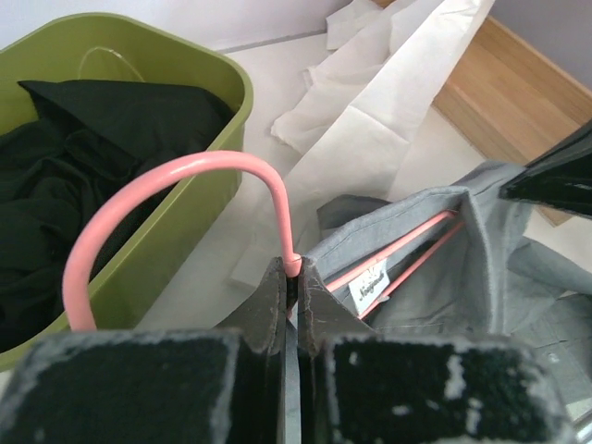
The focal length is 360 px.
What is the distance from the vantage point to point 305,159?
0.461 metres

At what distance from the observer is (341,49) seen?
2.039 feet

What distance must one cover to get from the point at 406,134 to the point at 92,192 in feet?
1.156

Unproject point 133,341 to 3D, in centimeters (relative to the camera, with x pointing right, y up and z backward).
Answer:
(-1.6, -1.1, -3.4)

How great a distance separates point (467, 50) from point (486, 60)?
0.145ft

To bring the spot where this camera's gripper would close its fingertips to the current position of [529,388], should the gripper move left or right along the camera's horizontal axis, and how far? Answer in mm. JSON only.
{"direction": "right", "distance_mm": 22}

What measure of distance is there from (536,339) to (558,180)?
273 mm

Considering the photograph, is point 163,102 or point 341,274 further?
point 163,102

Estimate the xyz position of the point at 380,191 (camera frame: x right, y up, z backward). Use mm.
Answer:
(115, 44, -504)

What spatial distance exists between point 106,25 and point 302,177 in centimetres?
30.9

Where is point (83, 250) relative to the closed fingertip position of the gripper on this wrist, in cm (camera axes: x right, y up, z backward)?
(-4.6, 1.2, 6.9)

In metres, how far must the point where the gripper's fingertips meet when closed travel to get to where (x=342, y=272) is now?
0.042

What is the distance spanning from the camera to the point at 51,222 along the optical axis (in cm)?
29.7

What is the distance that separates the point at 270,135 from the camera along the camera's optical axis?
22.97 inches

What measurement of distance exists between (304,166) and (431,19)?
213 millimetres

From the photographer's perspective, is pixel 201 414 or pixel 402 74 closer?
pixel 201 414

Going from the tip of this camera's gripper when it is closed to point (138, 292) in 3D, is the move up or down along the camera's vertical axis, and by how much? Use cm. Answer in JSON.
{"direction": "down", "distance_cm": 5.0}

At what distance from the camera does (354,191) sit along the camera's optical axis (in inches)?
19.61

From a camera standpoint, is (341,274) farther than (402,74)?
No

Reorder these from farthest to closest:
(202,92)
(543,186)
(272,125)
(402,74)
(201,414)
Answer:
(272,125) > (202,92) > (402,74) > (543,186) > (201,414)

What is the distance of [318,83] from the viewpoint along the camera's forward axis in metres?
0.609

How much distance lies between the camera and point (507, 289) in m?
0.460

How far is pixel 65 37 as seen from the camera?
433 millimetres

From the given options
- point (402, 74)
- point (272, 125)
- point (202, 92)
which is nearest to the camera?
point (402, 74)

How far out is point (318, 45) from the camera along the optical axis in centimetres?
72.2

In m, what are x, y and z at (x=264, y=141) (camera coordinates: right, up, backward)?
(-0.055, 0.131, -0.576)

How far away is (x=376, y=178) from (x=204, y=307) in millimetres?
276
